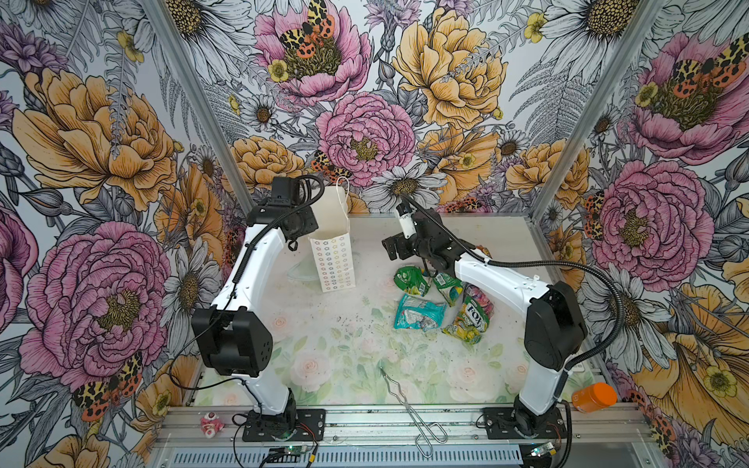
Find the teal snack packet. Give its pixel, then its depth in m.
(412, 312), 0.900 m
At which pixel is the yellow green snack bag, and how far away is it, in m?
(476, 312), 0.850 m
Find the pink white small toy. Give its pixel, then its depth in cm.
(210, 425), 72.1 cm
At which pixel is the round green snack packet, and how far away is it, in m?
(409, 278), 0.971 m
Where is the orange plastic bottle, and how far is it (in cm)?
(597, 396), 70.5 cm
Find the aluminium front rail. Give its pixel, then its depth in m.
(368, 428), 0.764 m
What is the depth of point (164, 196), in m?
0.765
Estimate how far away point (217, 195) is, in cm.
101.9
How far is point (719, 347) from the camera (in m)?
0.598
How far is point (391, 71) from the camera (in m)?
0.860
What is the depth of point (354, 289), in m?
1.014
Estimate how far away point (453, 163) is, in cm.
109.0
